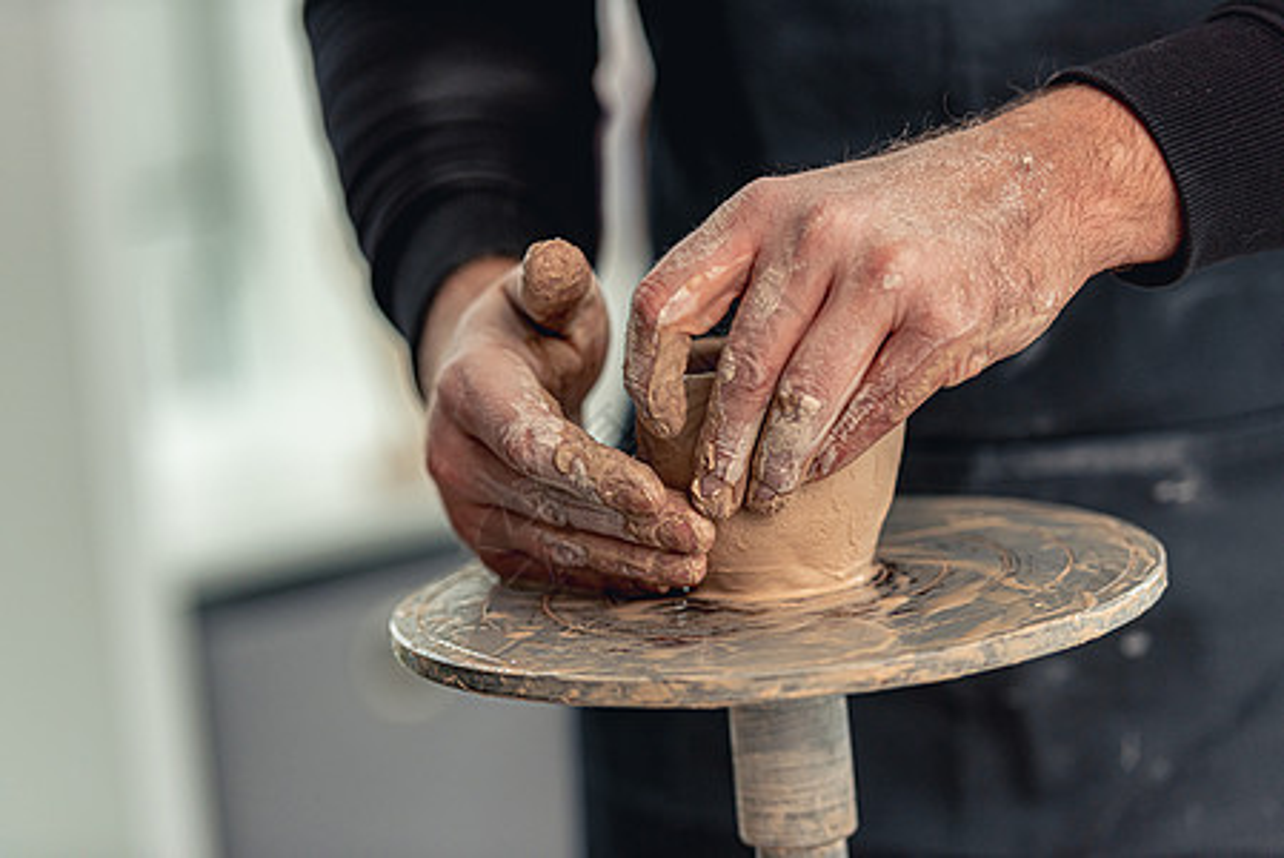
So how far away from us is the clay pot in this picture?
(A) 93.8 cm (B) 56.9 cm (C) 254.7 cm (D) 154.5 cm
(A) 93.8 cm
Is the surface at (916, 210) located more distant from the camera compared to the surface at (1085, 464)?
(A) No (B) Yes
(A) No
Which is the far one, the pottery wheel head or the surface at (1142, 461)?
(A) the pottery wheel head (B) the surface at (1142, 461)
(B) the surface at (1142, 461)
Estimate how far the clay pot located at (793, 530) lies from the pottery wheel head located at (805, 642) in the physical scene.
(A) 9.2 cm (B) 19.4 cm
(A) 9.2 cm
